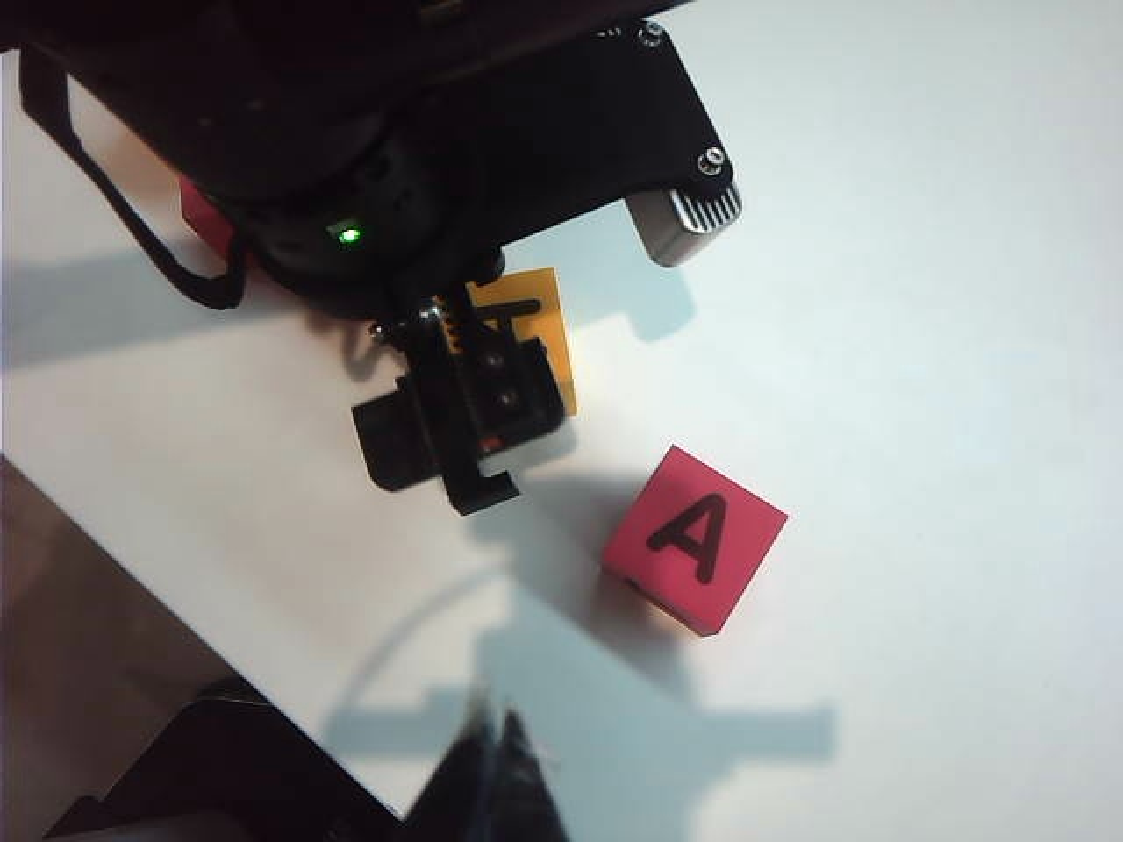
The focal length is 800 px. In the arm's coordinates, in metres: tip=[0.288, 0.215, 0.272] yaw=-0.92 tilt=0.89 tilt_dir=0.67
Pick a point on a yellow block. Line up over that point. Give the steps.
Yellow block: pixel (520, 293)
Going straight down, the gripper lands at: (570, 709)
Gap right in the image ≈ -0.021 m
Gap up in the image ≈ 0.157 m
Image right, in the arm's axes = (cos(yaw), sin(yaw)) = (cos(-0.92), sin(-0.92)) = (0.606, -0.796)
Image up, in the arm's axes = (-sin(yaw), cos(yaw)) = (0.796, 0.606)
Move = gap right * image right + gap up * image up = -0.021 * (0.606, -0.796) + 0.157 * (0.796, 0.606) = (0.112, 0.112) m
Goal = tip + move = (0.288, 0.215) + (0.112, 0.112) = (0.400, 0.327) m
Distance to move = sqrt(0.112^2 + 0.112^2) = 0.158 m
Lined up before the move (within 0.02 m)? 0.158 >= 0.02, so no
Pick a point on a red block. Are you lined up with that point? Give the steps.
Red block: pixel (695, 534)
Going straight down, the gripper lands at: (570, 709)
Gap right in the image ≈ 0.047 m
Gap up in the image ≈ 0.062 m
Image right, in the arm's axes = (cos(yaw), sin(yaw)) = (cos(-0.92), sin(-0.92)) = (0.606, -0.796)
Image up, in the arm's axes = (-sin(yaw), cos(yaw)) = (0.796, 0.606)
Move = gap right * image right + gap up * image up = 0.047 * (0.606, -0.796) + 0.062 * (0.796, 0.606) = (0.078, 0.000) m
Goal = tip + move = (0.288, 0.215) + (0.078, 0.000) = (0.366, 0.215) m
Distance to move = sqrt(0.078^2 + 0.000^2) = 0.078 m
Lined up (within 0.02 m)? 0.078 >= 0.02, so no
